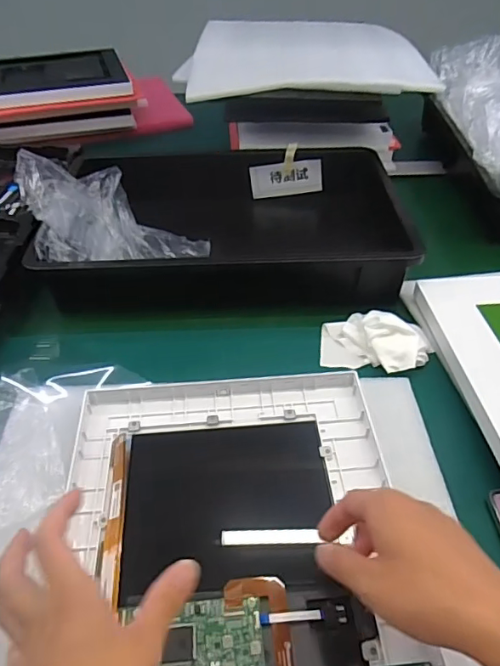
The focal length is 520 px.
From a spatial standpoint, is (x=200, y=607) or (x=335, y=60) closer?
(x=200, y=607)

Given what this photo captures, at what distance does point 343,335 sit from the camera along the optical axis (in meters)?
0.55

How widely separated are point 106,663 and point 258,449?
712 mm

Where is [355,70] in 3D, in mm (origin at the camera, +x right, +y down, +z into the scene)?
(133, -332, 652)

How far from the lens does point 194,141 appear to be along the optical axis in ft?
3.14

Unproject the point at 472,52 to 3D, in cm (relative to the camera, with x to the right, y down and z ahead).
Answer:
(37.2, -47.0, 86.2)

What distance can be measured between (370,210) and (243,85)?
249mm

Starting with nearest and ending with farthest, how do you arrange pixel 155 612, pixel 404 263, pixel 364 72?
pixel 155 612 → pixel 404 263 → pixel 364 72

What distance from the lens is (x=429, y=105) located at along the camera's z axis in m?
0.90

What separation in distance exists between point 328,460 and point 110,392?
208mm

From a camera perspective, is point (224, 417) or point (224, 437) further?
point (224, 437)

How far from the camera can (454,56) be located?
0.87 m

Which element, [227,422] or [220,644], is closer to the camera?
[220,644]

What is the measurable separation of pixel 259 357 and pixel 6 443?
0.32 metres

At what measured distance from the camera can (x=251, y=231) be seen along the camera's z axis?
2.584ft

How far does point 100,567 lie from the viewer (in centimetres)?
36.5

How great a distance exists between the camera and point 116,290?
0.64m

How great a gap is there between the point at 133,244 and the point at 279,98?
0.30 metres

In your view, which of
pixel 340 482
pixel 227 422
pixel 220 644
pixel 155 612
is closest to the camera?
pixel 155 612

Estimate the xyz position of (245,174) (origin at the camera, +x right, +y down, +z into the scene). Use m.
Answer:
(-0.007, -0.235, 0.762)

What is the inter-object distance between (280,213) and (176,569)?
585mm

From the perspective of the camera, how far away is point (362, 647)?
1.085ft

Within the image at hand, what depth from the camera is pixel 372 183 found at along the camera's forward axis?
74.2 cm
